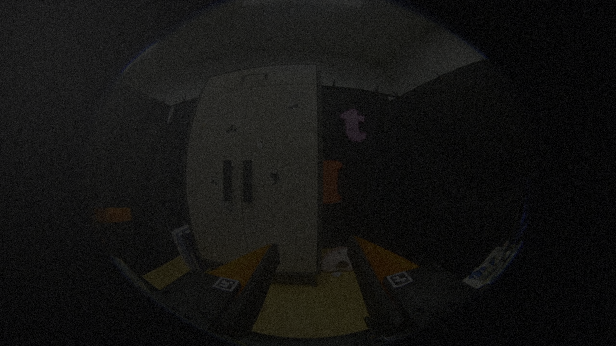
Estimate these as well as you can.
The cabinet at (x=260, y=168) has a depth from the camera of 484 mm.
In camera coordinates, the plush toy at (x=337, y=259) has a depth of 642 mm.
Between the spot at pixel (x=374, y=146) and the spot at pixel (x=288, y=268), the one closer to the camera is the spot at pixel (x=288, y=268).
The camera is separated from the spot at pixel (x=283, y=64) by 514 mm.
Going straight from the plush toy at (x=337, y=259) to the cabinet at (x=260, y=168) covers 599 mm.
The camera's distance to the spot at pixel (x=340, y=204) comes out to 1008 mm.
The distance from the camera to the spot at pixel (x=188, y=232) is 475 mm.
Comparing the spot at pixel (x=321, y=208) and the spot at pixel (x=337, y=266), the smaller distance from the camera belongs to the spot at pixel (x=321, y=208).
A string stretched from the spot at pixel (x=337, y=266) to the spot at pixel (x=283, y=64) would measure 1133 mm.
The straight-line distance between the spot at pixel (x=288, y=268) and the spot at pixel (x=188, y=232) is 466 mm.
